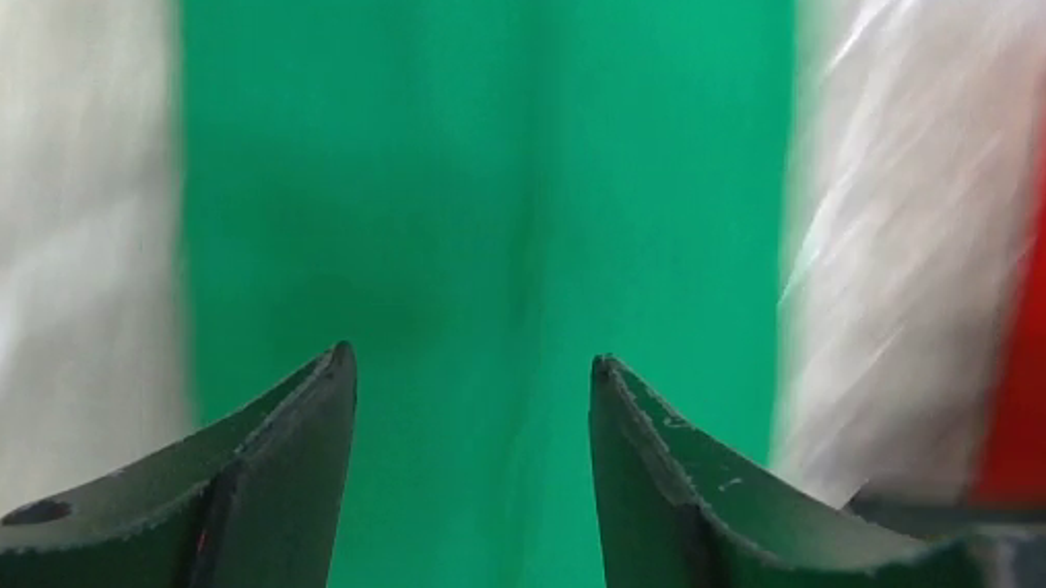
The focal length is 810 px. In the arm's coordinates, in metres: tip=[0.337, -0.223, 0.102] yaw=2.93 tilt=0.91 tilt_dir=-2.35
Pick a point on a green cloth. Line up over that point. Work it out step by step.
Green cloth: pixel (489, 7)
Where the gripper would land: (309, 301)
Offset right in the image ≈ 0.054 m
Offset up in the image ≈ 0.081 m
Image right, in the arm's axes = (cos(yaw), sin(yaw)) = (cos(2.93), sin(2.93)) = (-0.978, 0.210)
Image up, in the arm's axes = (-sin(yaw), cos(yaw)) = (-0.210, -0.978)
Move = offset right · image right + offset up · image up = 0.054 · (-0.978, 0.210) + 0.081 · (-0.210, -0.978) = (-0.070, -0.068) m
New position = tip + move = (0.337, -0.223) + (-0.070, -0.068) = (0.267, -0.291) m
Length of the move = √((-0.070)² + (-0.068)²) = 0.098 m
Lined up before moving (within 0.02 m)? 0.098 ≥ 0.02, so no
